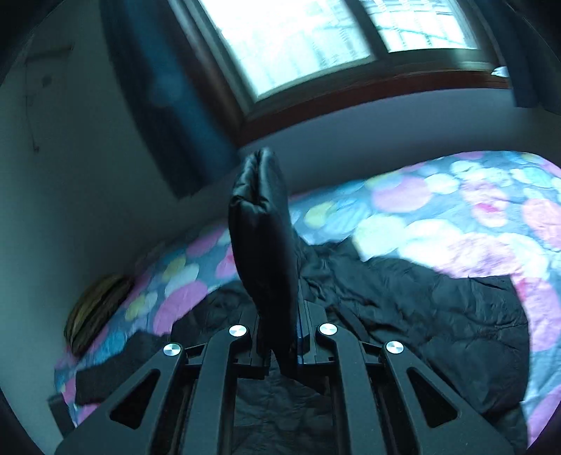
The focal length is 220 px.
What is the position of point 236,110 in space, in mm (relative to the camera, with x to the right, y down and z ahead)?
(-161, -420, 618)

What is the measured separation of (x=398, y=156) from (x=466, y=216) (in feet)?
1.158

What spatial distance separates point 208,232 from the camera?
2.326 ft

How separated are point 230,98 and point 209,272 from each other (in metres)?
0.559

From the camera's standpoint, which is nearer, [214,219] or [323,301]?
[323,301]

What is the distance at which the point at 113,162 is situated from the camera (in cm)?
76.6

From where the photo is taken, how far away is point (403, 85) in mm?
456

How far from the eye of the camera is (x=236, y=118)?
624 mm

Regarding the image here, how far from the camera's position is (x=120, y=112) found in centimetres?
61.9

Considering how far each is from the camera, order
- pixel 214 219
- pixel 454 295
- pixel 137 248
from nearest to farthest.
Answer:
pixel 454 295 < pixel 214 219 < pixel 137 248

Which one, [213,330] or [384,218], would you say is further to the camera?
[384,218]

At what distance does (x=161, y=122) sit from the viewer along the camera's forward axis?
501mm

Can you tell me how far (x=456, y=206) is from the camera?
0.320 m

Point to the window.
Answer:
(298,39)

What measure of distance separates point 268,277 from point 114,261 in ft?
4.030

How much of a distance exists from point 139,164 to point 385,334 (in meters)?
1.027

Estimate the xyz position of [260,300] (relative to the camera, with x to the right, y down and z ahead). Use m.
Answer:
(-0.008, 0.021, 0.066)

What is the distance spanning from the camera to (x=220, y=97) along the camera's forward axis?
0.567m
